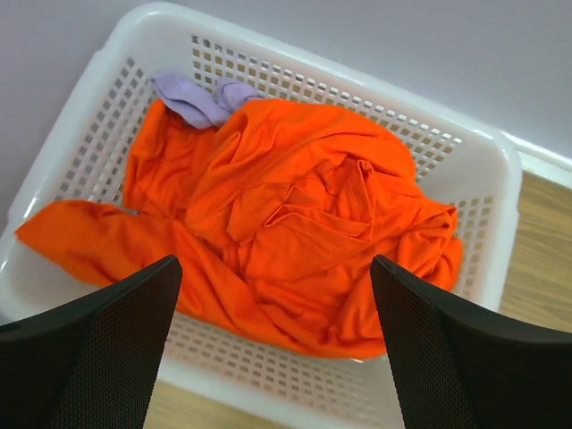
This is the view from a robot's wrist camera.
> Please report the distance between the lens and the spot at 239,329.
29.1 cm.
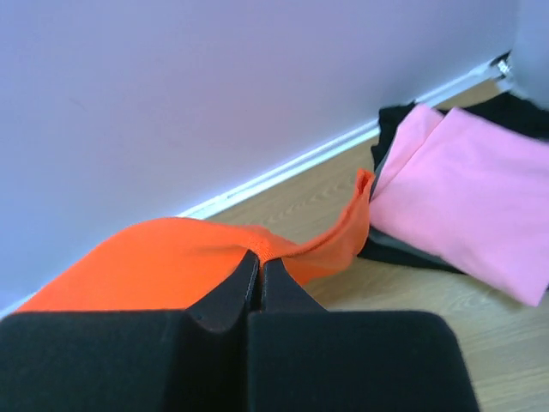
> Please report the distance between the lens and the spot at 195,139.
52.1 cm.
